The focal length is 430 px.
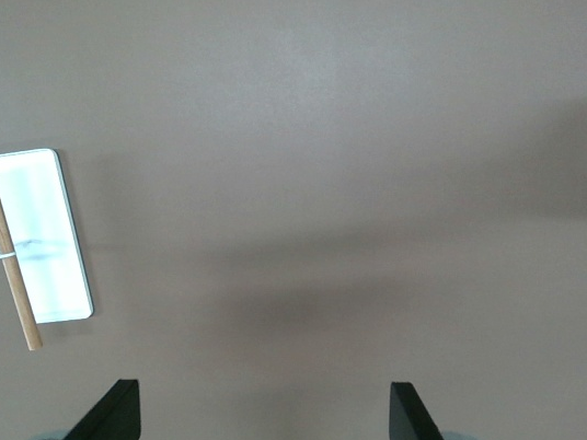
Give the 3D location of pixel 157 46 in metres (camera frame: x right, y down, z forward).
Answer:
(-0.171, -0.218, 0.535)

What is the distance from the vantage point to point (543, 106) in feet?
1.74

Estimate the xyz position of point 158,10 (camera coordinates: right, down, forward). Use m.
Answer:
(-0.167, -0.259, 0.527)

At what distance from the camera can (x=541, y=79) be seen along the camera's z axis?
52.4 centimetres

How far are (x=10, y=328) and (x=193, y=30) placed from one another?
504mm

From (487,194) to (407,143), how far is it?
0.13 meters

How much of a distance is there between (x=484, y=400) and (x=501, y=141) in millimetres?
372

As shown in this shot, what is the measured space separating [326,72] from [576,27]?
0.994ft

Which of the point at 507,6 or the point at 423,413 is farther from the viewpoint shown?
the point at 507,6

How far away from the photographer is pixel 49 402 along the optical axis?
2.110ft

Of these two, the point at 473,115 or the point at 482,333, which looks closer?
the point at 473,115

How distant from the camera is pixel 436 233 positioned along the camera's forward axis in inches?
22.34

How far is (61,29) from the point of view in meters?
0.54

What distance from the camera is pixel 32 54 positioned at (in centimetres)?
54.3

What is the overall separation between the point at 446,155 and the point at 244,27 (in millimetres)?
300

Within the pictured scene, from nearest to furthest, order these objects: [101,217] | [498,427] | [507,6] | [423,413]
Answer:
1. [423,413]
2. [507,6]
3. [101,217]
4. [498,427]

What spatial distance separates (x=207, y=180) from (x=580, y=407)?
2.065 feet

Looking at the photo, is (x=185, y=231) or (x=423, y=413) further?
(x=185, y=231)

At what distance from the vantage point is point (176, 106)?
54.8 cm

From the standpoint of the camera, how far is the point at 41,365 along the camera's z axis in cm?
63.1

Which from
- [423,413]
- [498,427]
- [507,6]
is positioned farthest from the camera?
[498,427]

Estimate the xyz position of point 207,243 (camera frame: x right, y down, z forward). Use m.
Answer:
(-0.118, 0.033, 0.583)

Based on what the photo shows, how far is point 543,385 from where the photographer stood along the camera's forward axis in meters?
0.60
